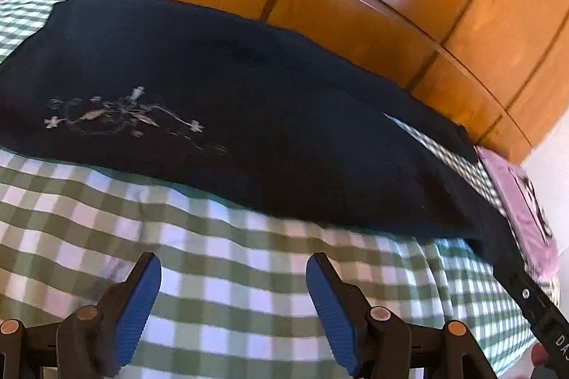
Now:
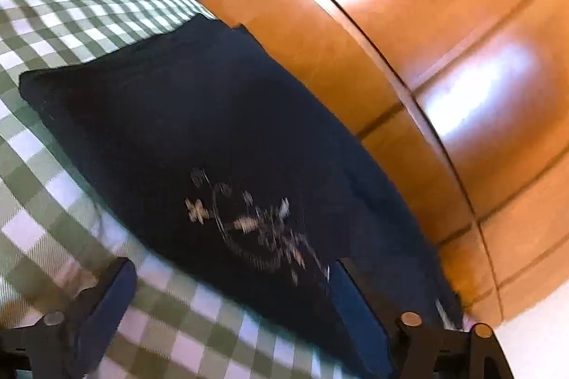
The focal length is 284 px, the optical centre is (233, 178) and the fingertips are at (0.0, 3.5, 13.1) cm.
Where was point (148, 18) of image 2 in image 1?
[25, 29]
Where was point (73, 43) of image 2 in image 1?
out of view
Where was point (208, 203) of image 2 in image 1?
[61, 115]
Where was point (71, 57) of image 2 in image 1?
out of view
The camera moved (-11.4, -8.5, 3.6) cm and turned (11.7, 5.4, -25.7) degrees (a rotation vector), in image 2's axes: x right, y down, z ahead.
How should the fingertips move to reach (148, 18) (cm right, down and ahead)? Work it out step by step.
In image 1: (25, 29)
Lens distortion: too large to triangulate
Depth by eye ≈ 24.3 cm
Right of the camera ≈ -8.5 cm
Down from the camera ≈ -16.1 cm
From the fingertips = (right, down, depth) - fingertips = (-8.5, -16.1, 24.3) - (0.0, 3.5, 13.1) = (-8.5, -19.6, 11.2) cm
Between the fingers? no
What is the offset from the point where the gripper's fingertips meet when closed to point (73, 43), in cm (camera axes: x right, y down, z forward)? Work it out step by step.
In image 1: out of view, so can't triangulate
Depth by eye ≈ 15.2 cm
Right of the camera ≈ -10.7 cm
Down from the camera ≈ -9.0 cm
From the fingertips = (right, down, depth) - fingertips = (-10.7, -9.0, 15.2) - (0.0, 3.5, 13.1) = (-10.7, -12.5, 2.1) cm
Between the fingers? no
